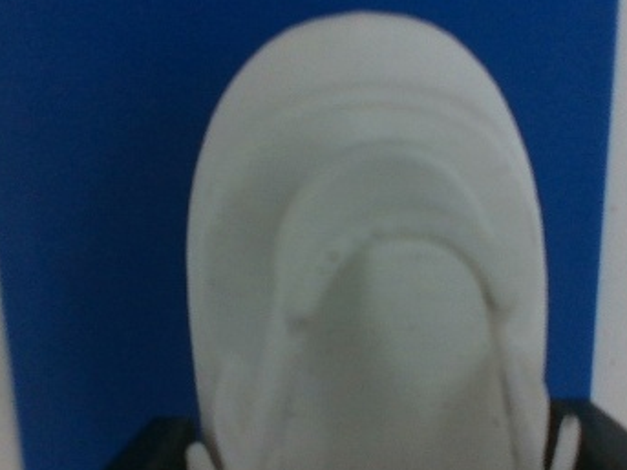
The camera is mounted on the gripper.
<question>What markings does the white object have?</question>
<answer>Curved, arch-shaped ridges</answer>
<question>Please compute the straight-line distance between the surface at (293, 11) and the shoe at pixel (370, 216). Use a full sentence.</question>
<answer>The direct distance between the surface at (293, 11) and the shoe at pixel (370, 216) works out to 5.9 cm.</answer>
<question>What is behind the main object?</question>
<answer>A flat blue area with pale edges</answer>
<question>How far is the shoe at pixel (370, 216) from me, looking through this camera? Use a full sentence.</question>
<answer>Looking through the camera, the shoe at pixel (370, 216) is about 10.4 cm away.</answer>
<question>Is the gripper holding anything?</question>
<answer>Its dark fingers are on either side of a white, rounded, shoe-like object, but it's unclear whether they are gripping it.</answer>
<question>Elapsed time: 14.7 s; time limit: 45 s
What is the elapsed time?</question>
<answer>14.7 s</answer>
